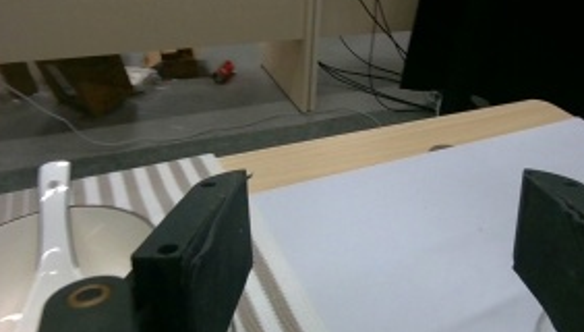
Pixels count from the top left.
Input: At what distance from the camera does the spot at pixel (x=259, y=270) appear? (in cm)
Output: ~34.1 cm
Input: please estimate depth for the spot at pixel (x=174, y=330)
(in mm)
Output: ~73 mm
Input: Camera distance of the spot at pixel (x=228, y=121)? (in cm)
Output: ~186.0 cm
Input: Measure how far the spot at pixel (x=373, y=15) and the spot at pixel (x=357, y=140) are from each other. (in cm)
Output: ~136.4 cm
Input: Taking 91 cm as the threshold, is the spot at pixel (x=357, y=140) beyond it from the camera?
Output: No
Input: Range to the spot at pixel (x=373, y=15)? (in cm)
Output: ~175.4 cm
